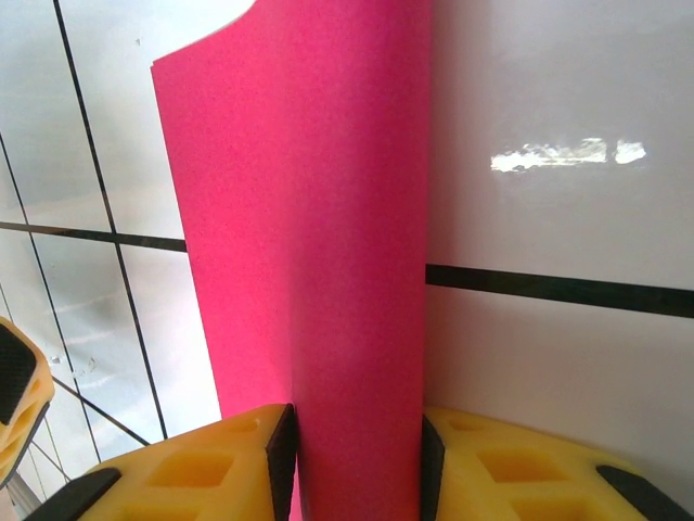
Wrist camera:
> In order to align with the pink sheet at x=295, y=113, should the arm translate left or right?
Left
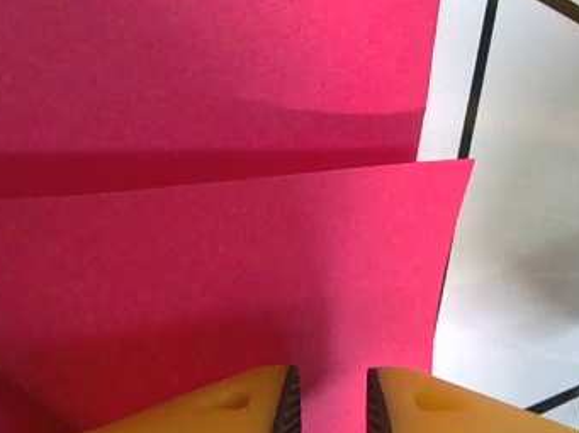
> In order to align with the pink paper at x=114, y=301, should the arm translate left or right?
Left
